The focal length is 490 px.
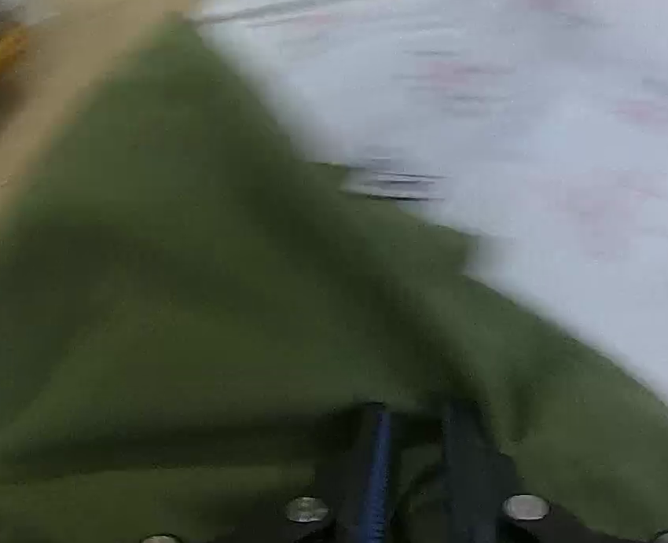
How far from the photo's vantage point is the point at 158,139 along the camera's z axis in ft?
0.476

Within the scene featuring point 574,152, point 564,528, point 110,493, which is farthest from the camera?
point 574,152

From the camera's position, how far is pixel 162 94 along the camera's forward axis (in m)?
0.151

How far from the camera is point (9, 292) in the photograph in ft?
0.469

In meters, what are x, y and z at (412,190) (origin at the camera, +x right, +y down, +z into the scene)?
(0.036, -0.038, 0.219)

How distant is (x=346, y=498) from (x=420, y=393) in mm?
44

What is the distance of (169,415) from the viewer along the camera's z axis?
12.5 cm

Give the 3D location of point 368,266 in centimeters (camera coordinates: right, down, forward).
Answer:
(0.9, -0.1, 12.2)

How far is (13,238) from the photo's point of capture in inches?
5.72

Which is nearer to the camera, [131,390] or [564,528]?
[564,528]

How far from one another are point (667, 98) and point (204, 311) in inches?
10.78

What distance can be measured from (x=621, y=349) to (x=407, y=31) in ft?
0.697

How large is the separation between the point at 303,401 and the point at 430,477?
0.118ft

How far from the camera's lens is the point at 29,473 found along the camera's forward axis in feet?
0.423

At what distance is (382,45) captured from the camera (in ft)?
0.848

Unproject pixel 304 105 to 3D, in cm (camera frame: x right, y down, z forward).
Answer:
(-1.8, -8.7, 24.6)

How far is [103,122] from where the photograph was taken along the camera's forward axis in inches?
5.93

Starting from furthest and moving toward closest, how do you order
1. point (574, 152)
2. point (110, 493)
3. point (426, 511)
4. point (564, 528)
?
point (574, 152)
point (110, 493)
point (426, 511)
point (564, 528)

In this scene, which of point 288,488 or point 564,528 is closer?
point 564,528

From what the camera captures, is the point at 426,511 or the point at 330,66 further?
the point at 330,66

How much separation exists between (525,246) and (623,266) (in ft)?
0.160

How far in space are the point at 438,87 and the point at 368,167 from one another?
64 millimetres

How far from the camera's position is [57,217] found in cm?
14.3
